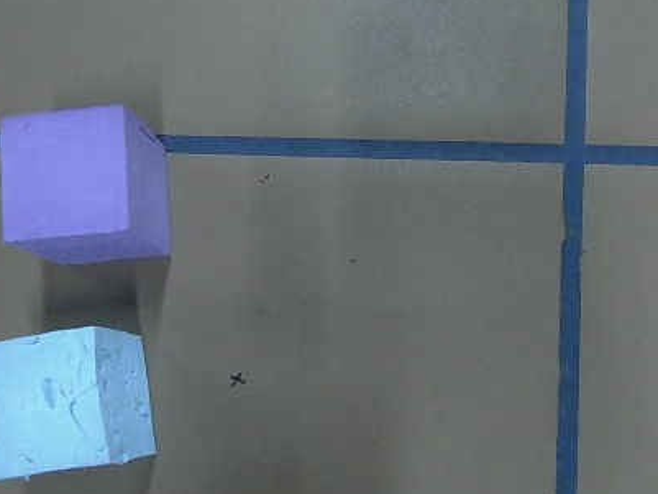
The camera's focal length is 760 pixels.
1. what is distance of the surface at [481, 388] to the camera
0.372m.
2. The surface at [187, 9] to the surface at [581, 439], how far?
0.308m.
3. How far is the surface at [581, 439] from me, looking through this camera?
0.362m.
4. What's the distance between the surface at [368, 429] and the surface at [132, 450]?
0.114m.
5. need distance the surface at [481, 388] to the surface at [478, 319]
0.035m.
6. Please tell me the depth of the surface at [187, 9] as seen from the camera.
0.429m.
